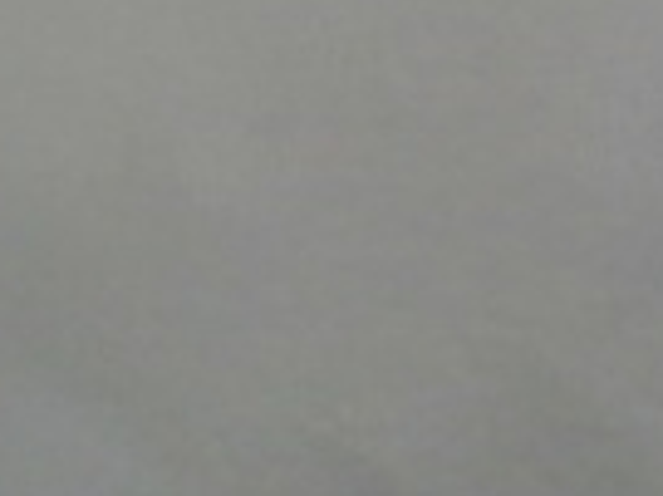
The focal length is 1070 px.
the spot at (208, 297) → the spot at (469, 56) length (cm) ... 7.0
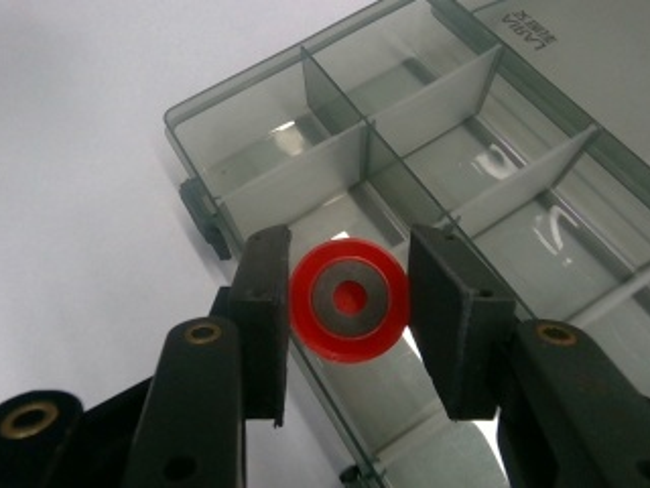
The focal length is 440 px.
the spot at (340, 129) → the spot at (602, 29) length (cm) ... 14.8
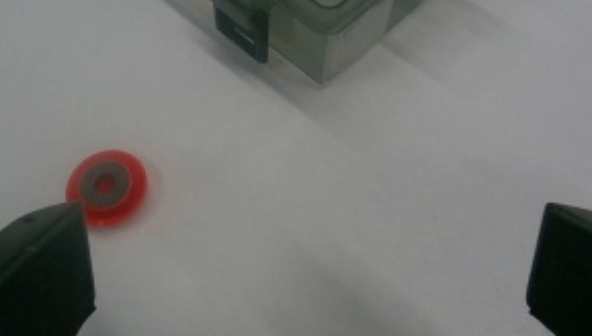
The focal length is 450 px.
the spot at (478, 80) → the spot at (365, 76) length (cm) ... 4.3
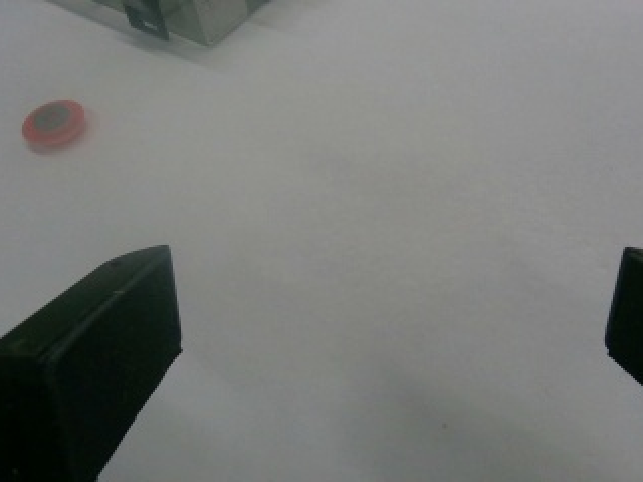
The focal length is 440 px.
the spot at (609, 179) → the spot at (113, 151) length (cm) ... 23.0
